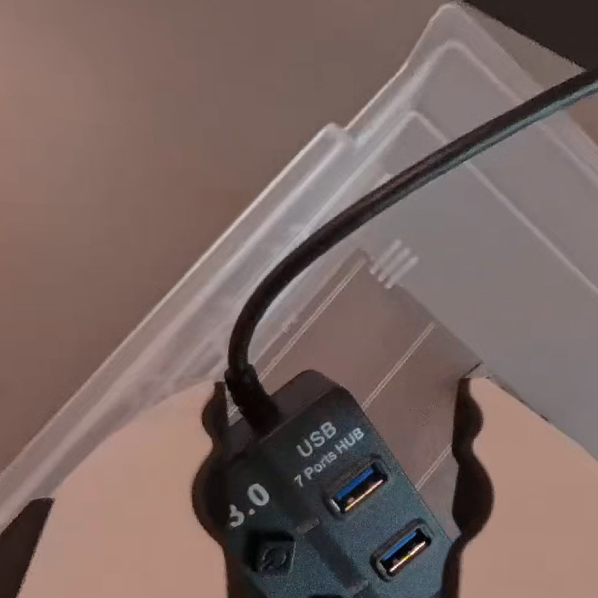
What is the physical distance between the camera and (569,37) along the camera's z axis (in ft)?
0.832

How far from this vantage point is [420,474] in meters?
0.211

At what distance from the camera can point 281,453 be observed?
0.438 ft

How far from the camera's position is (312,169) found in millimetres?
123

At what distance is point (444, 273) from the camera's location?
0.656 feet

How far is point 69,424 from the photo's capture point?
0.109 meters

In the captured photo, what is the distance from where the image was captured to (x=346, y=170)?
138 mm

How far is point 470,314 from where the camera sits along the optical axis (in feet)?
0.676

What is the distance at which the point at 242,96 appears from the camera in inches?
9.19

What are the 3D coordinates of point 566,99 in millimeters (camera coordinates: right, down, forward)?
(53, -37, 125)
